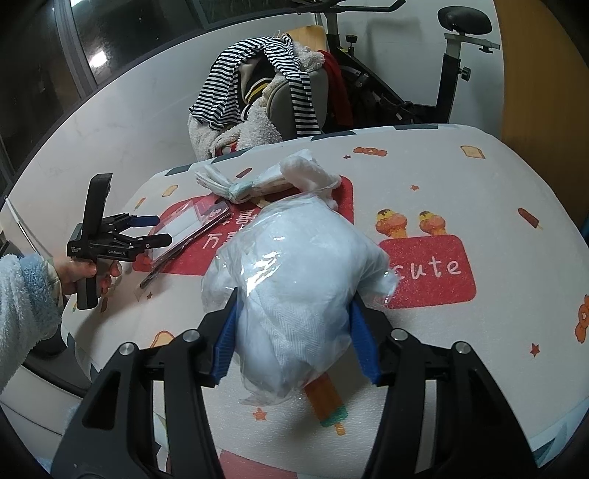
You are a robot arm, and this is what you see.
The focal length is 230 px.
- What's the distance from my viewpoint to the spot at pixel (x=134, y=216)? In m, please.
- ~0.328 m
- What's the distance from my viewpoint to the spot at pixel (x=391, y=62)? In m, please.
- ~0.840 m
- What's the distance from my viewpoint to the spot at pixel (x=388, y=52)? In m, please.
- ~0.809 m
- What's the distance from my viewpoint to the spot at pixel (x=201, y=235)? In m, please.
- ~0.321 m
- What's the distance from my viewpoint to the spot at pixel (x=469, y=288)? In m, please.
- ~0.153 m
